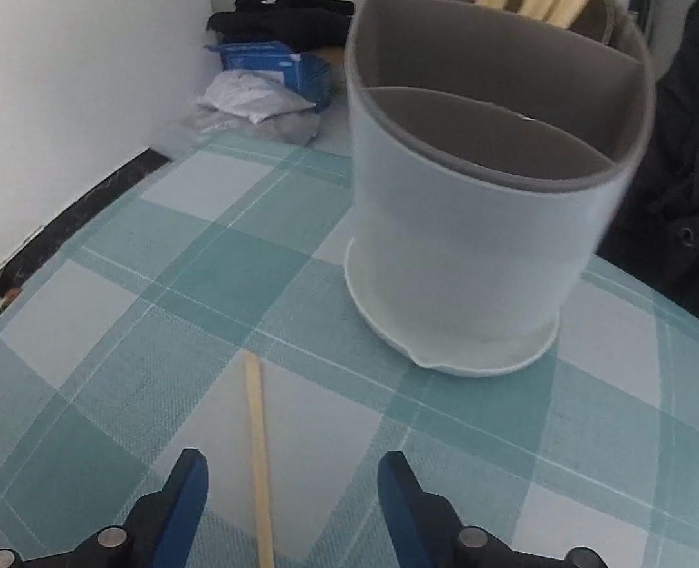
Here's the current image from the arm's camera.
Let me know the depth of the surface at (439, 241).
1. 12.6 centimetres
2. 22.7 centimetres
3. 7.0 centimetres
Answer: 1.
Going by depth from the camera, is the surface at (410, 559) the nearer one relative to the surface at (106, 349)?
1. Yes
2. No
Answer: 1.
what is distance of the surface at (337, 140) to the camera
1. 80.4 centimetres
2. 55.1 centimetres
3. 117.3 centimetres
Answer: 3.
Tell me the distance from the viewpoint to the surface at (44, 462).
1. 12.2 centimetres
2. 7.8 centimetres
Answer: 1.
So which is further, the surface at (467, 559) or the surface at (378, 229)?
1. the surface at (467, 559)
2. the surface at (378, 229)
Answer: 2.
